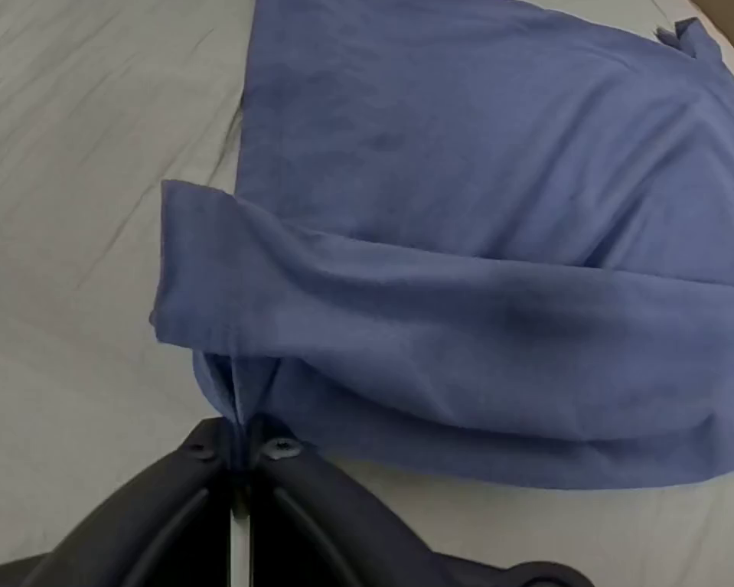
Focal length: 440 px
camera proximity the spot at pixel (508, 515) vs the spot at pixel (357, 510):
spot at pixel (357, 510)
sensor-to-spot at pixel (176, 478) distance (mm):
78
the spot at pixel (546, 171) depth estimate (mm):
219
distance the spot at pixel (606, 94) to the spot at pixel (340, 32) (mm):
197
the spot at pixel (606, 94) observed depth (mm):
274
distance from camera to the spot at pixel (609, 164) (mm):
240
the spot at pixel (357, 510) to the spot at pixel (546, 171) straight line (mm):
200
